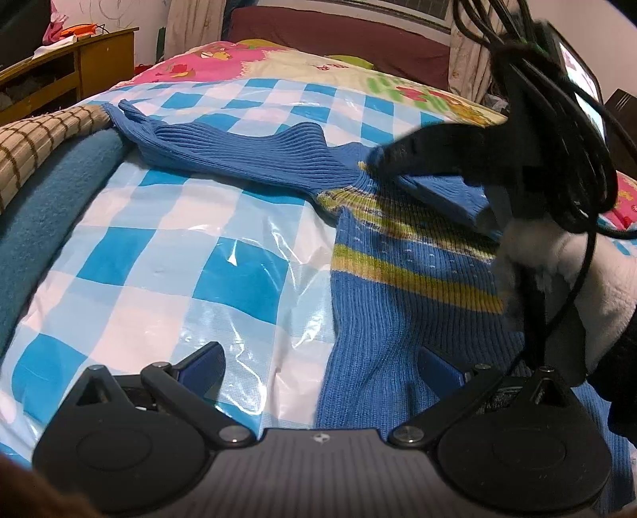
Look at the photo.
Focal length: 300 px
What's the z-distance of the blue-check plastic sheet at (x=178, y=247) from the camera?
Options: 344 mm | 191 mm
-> 191 mm
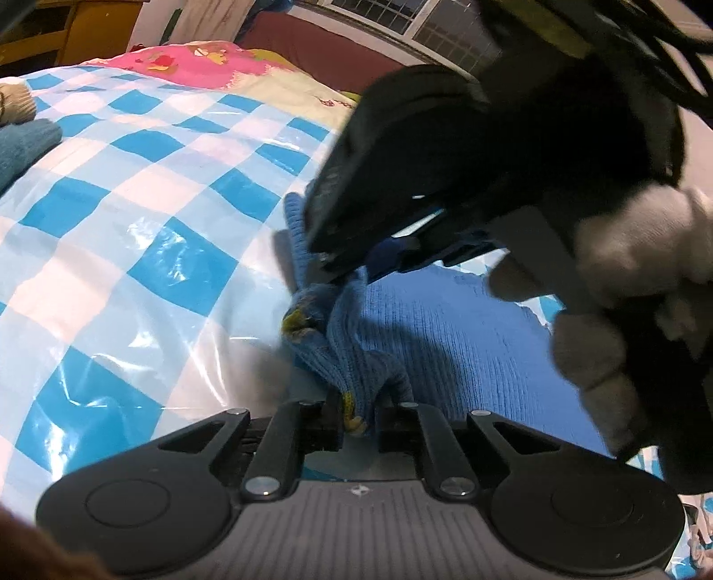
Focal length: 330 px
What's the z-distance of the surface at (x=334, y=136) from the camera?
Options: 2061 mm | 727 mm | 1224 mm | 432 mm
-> 432 mm
